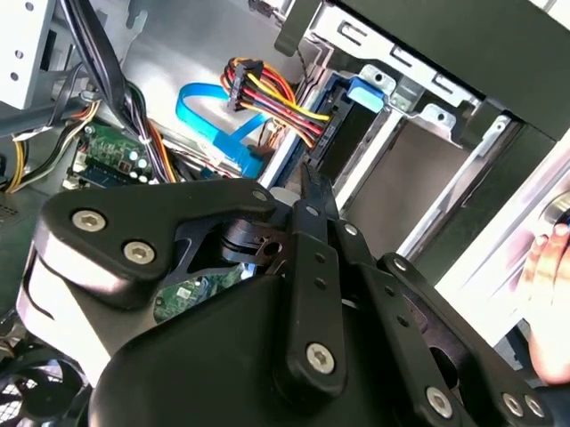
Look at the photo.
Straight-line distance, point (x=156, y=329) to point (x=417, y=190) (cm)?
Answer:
21 cm
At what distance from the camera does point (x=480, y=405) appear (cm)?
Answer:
8 cm
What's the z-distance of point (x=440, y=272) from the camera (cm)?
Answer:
18 cm
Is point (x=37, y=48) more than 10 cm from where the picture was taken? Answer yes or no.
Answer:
yes
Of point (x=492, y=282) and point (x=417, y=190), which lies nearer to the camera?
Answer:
point (x=417, y=190)
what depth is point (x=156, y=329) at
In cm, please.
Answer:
7 cm
